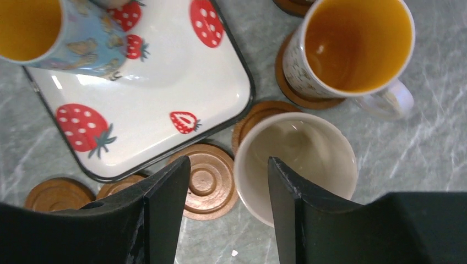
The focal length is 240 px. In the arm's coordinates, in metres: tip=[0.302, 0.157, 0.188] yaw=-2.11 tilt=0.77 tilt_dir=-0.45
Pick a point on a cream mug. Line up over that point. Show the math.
Cream mug: at (296, 137)
Spot straight below the gripper: (234, 150)
Error right in the picture ≈ 0.067 m
Error up in the picture ≈ -0.008 m (measured parallel to the ground, though from here the point appears above the landing spot)
Picture right, in the arm's axes = (cos(yaw), sin(yaw)) = (cos(-2.11), sin(-2.11)) = (-0.513, -0.858)
Picture up, in the arm's axes = (-sin(yaw), cos(yaw)) = (0.858, -0.513)
Move = error right × picture right + error up × picture up = 0.067 × (-0.513, -0.858) + (-0.008) × (0.858, -0.513) = (-0.041, -0.053) m
Goal = tip + move = (0.302, 0.157) + (-0.041, -0.053) = (0.261, 0.104) m
Length of the move = √((-0.041)² + (-0.053)²) = 0.067 m
Lined up already (within 0.02 m)? 0.067 ≥ 0.02, so no
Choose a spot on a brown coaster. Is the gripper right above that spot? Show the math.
Brown coaster: at (211, 194)
Spot straight below the gripper: (234, 150)
Error right in the picture ≈ -0.047 m
Error up in the picture ≈ -0.090 m
Picture right, in the arm's axes = (cos(yaw), sin(yaw)) = (cos(-2.11), sin(-2.11)) = (-0.513, -0.858)
Picture up, in the arm's axes = (-sin(yaw), cos(yaw)) = (0.858, -0.513)
Move = error right × picture right + error up × picture up = -0.047 × (-0.513, -0.858) + (-0.090) × (0.858, -0.513) = (-0.053, 0.086) m
Goal = tip + move = (0.302, 0.157) + (-0.053, 0.086) = (0.249, 0.243) m
Length of the move = √((-0.053)² + 0.086²) = 0.101 m
Lined up (within 0.02 m)? 0.101 ≥ 0.02, so no
